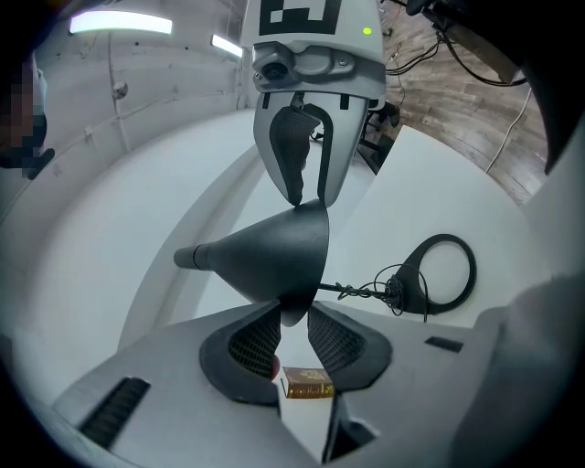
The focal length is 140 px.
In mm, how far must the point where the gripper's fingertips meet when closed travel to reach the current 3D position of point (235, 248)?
84

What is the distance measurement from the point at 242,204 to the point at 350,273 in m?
0.704

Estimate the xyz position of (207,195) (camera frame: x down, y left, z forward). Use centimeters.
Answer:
(-19.8, 43.9, 62.1)

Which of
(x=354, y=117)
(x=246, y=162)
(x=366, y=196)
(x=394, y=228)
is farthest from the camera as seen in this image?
(x=246, y=162)

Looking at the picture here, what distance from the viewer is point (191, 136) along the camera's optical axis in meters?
1.138

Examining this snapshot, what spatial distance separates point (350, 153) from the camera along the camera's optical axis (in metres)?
0.092

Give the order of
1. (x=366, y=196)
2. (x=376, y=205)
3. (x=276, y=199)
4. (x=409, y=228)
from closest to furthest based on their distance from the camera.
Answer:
(x=409, y=228) → (x=376, y=205) → (x=366, y=196) → (x=276, y=199)

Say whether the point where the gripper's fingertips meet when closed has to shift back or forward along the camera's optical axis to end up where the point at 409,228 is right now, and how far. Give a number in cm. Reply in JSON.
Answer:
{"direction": "forward", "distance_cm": 17.4}

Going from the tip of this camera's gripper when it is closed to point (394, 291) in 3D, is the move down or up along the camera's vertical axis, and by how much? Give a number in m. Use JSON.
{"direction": "down", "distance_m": 0.072}

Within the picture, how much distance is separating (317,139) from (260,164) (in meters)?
1.296

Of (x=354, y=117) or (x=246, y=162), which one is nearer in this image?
(x=354, y=117)

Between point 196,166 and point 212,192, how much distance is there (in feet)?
0.941

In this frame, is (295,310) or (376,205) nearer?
(295,310)

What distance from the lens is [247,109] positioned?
9.811ft

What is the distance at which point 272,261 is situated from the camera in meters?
0.116

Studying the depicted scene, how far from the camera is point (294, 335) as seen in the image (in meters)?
0.428

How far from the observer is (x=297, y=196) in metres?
0.137

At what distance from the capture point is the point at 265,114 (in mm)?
99

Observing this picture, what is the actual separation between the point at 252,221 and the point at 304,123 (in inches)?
25.87

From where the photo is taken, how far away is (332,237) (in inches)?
29.54

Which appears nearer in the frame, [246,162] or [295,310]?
[295,310]

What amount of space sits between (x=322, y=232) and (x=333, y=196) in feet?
0.113

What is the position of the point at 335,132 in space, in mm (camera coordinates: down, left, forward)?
(-77, -31, 88)

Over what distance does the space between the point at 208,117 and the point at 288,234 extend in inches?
133.97

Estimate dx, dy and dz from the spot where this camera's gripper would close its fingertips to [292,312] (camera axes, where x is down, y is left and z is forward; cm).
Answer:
(1.7, 0.8, 0.4)

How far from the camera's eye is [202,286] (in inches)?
18.96

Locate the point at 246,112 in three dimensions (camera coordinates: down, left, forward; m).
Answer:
(-2.785, 1.081, 2.467)
